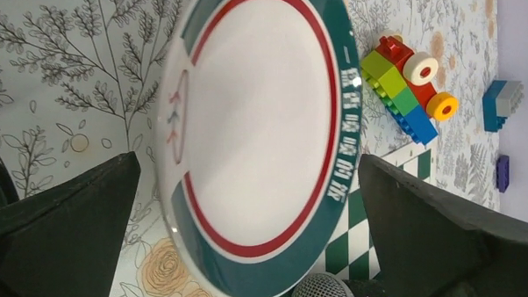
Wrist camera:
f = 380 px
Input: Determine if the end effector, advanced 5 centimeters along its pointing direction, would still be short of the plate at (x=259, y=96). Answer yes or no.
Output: Yes.
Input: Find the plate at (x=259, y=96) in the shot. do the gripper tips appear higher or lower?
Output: Lower.
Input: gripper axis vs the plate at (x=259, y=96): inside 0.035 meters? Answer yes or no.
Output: No.
